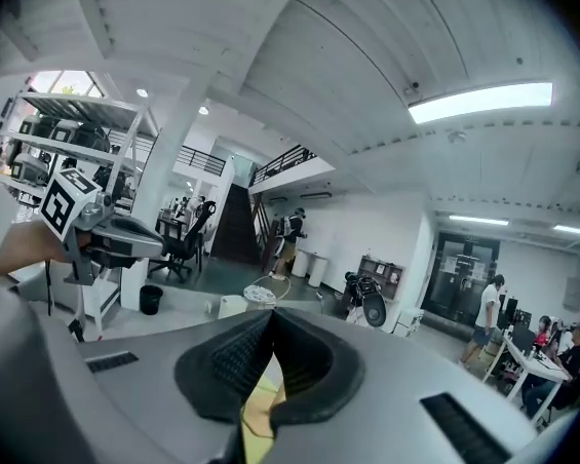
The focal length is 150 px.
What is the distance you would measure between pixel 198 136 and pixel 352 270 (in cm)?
805.0

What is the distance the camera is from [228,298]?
62.40 inches

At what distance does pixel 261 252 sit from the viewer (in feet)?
15.293

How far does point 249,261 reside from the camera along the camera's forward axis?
3.925m

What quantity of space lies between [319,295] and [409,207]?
7.979 feet

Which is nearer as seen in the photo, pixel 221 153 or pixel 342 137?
pixel 342 137

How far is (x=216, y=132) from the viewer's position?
5.928 meters

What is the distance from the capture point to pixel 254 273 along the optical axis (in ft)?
10.397

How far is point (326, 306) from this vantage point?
2.810 m

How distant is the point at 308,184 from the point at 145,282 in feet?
13.622

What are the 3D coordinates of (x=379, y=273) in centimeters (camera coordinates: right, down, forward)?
(170.7, 78.6, 271.5)

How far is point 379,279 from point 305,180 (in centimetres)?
265.1

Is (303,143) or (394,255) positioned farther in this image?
(394,255)

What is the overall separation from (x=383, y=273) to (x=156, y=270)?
360.9cm

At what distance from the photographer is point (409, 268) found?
235.0 centimetres

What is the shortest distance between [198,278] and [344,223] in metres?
3.343

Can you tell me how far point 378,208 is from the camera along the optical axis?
122.07 inches

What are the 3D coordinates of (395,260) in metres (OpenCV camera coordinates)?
(1.961, 0.519, 2.579)

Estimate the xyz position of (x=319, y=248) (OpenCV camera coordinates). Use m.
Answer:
(0.822, 0.466, 4.229)

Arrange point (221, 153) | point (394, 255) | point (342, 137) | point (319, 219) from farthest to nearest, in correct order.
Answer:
point (221, 153)
point (319, 219)
point (394, 255)
point (342, 137)

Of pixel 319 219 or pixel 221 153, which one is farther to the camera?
pixel 221 153

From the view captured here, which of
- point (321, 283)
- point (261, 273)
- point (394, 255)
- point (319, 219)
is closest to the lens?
point (394, 255)

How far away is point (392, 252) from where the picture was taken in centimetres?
266.1
